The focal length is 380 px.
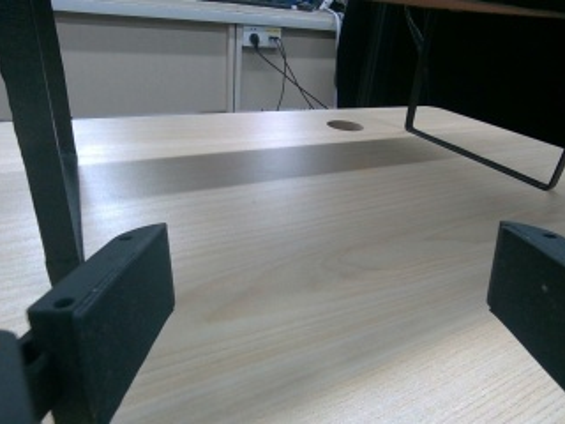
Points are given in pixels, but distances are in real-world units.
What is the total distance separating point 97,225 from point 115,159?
12.1 centimetres

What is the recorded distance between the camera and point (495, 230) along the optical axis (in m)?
0.29

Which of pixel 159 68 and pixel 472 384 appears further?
pixel 159 68

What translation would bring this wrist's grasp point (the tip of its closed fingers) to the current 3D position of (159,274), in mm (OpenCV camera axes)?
(-43, 7, -22)

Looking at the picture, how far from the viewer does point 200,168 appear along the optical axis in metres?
0.36

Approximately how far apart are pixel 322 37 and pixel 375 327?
1.63m

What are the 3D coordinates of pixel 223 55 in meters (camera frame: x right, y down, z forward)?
(-0.222, -0.590, 1.456)

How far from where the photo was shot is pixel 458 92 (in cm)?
117.7

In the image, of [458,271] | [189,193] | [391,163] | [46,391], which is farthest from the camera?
[391,163]

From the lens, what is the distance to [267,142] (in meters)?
0.44

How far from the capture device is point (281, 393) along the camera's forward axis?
0.16m

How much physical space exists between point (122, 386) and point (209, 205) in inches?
8.94

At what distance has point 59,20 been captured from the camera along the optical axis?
1.21 metres

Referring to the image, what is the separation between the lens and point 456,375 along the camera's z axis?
0.17 m

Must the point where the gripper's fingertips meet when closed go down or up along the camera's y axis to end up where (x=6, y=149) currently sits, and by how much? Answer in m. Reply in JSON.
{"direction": "up", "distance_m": 0.066}

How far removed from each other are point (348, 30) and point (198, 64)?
64.8cm

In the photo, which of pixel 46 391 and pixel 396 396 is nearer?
pixel 46 391

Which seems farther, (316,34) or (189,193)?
(316,34)

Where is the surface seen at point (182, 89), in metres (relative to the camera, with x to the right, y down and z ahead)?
(-0.374, -0.462, 1.460)

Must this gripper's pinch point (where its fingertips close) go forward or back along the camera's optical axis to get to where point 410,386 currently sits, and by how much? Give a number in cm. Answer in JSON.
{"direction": "forward", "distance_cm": 4.9}

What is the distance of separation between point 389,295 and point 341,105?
164.1cm

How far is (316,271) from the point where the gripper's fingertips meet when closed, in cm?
12.2

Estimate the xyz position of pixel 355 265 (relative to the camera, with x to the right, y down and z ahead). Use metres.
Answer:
(0.046, 0.034, 0.239)

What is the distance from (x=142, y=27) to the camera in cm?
130.9

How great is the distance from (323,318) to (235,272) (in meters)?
0.06

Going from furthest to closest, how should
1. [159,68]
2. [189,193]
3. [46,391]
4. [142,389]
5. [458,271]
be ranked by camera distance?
1. [159,68]
2. [189,193]
3. [458,271]
4. [142,389]
5. [46,391]

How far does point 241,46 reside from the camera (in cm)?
146.9
